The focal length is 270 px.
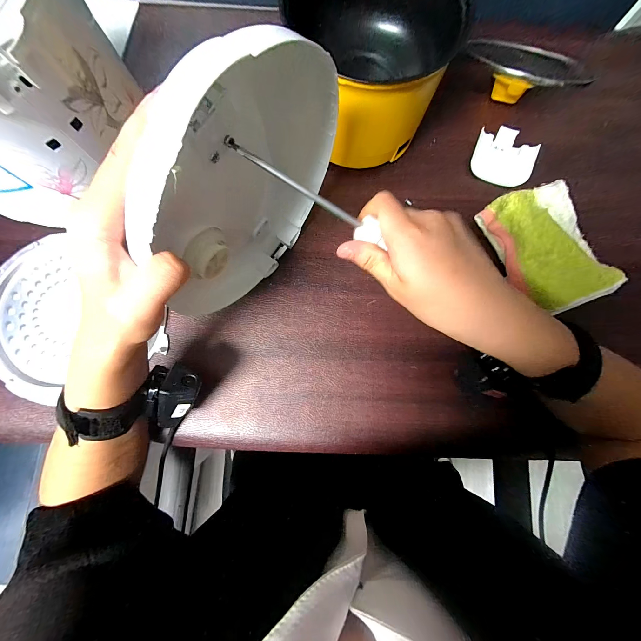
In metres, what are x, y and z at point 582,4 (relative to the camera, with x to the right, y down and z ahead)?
(0.410, -0.495, 0.422)

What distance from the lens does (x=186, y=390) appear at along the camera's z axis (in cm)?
24.2

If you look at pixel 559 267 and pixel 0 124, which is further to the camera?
pixel 559 267

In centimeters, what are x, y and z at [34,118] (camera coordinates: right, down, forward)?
(-21.5, -15.2, 20.2)

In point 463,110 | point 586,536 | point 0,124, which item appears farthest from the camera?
point 463,110

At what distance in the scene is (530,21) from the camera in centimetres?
47.4

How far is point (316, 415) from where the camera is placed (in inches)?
12.22

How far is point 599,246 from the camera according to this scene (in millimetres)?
549

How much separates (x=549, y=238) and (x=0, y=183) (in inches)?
20.93

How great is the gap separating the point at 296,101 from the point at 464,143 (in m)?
0.277

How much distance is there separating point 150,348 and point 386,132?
365 mm

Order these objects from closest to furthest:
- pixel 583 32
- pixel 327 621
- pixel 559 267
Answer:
pixel 327 621
pixel 559 267
pixel 583 32

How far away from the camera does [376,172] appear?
36.1 cm

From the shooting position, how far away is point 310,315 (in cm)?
32.8

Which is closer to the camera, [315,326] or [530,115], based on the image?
[315,326]

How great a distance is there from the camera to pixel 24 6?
17.5 centimetres

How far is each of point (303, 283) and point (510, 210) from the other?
254 millimetres

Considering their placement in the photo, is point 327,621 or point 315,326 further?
point 315,326

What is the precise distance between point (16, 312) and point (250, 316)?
0.267m

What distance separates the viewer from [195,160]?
0.155m

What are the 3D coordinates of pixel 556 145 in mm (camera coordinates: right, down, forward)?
(366, -272, 419)

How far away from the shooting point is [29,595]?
7.31 inches

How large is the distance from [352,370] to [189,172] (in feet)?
0.810
